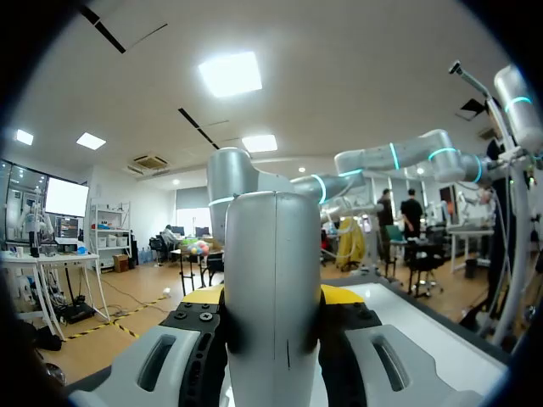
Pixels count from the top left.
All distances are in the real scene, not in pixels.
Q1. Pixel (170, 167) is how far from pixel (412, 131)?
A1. About 555.1 cm

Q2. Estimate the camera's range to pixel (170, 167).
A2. About 393.6 cm

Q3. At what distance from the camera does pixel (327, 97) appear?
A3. About 198.5 cm

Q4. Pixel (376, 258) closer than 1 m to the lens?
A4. No

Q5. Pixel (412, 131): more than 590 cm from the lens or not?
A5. No

